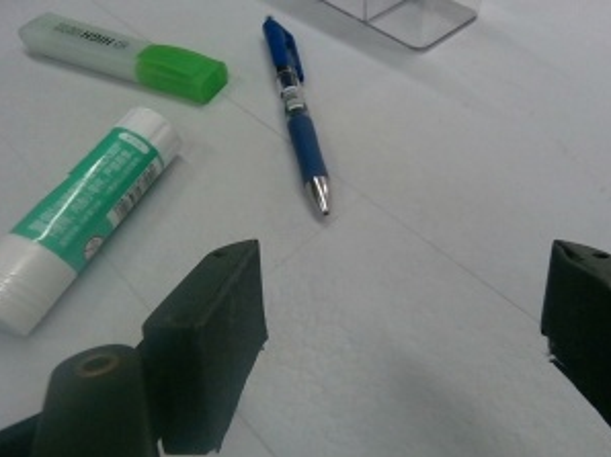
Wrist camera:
**Estimate the real-world distance between the blue pen seen at (x=281, y=42) and the glue stick seen at (x=15, y=281). Round it.**
Straight line: 17 cm.

**Looking at the green highlighter, how wide is it? Round it.**
2 cm or so.

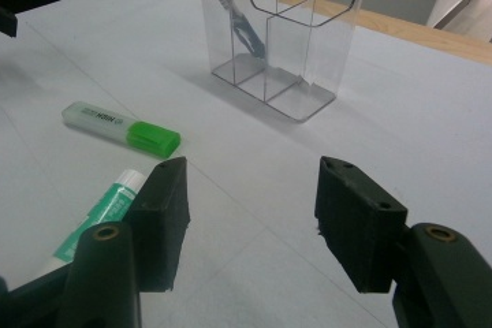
**Estimate the real-world distance between the organizer seen at (x=278, y=41) and the highlighter seen at (x=146, y=137). Round it.**
Straight line: 13 cm.

**Looking at the highlighter seen at (x=146, y=137), how wide is it? Round it.**
2 cm or so.

